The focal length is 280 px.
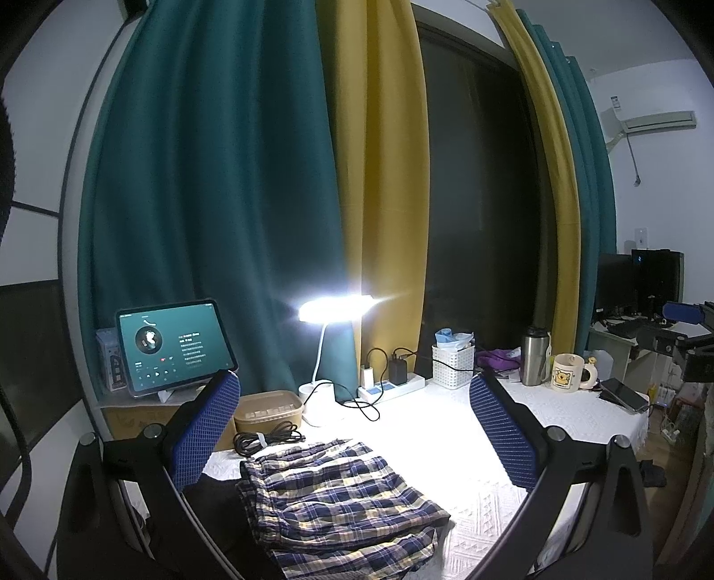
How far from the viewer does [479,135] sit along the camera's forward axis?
82.0 centimetres

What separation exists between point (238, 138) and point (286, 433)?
66.2cm

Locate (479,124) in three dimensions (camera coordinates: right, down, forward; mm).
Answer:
(470, -656, 817)

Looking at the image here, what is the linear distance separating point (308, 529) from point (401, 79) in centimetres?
91.3

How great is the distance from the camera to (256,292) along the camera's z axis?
1.896 ft

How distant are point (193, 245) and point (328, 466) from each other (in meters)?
0.53

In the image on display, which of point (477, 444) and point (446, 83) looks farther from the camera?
point (446, 83)

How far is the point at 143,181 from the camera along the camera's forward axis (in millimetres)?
450

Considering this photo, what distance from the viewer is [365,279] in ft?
2.21

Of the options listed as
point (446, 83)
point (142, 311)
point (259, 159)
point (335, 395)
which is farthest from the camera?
point (446, 83)

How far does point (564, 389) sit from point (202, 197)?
1000mm

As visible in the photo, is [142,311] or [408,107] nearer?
[142,311]

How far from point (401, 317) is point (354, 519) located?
20.30 inches

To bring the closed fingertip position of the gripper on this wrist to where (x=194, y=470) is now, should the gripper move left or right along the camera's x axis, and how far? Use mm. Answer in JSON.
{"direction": "left", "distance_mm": 54}

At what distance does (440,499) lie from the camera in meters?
0.33

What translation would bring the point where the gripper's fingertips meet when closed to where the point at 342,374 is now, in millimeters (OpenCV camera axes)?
(-32, 153, 526)

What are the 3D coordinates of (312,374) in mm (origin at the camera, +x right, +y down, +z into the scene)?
(-108, 190, 653)

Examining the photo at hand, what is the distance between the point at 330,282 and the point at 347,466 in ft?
1.16

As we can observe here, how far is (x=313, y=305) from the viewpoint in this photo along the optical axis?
487mm

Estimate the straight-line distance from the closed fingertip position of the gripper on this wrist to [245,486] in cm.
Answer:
33.1

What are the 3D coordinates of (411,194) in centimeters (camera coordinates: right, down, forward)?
(13.5, -25.3, 63.2)

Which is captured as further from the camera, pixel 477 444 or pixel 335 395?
pixel 335 395

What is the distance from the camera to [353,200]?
0.55 meters

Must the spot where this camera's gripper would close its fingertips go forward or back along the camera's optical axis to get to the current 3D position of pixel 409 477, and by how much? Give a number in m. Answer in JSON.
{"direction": "forward", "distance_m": 0.256}

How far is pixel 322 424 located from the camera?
0.57 m

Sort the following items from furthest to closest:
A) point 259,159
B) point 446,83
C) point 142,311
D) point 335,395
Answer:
point 446,83 > point 335,395 > point 259,159 > point 142,311

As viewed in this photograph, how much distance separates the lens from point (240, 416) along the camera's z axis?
0.50 metres
